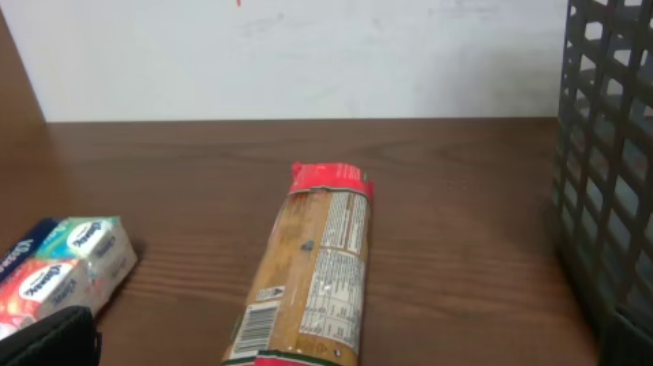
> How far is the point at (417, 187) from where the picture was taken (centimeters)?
47.5
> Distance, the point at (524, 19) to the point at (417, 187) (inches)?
9.9
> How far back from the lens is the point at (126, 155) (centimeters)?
58.0
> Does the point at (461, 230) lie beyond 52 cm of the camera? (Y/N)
N
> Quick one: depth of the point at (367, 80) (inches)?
23.5
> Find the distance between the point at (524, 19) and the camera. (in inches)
21.0
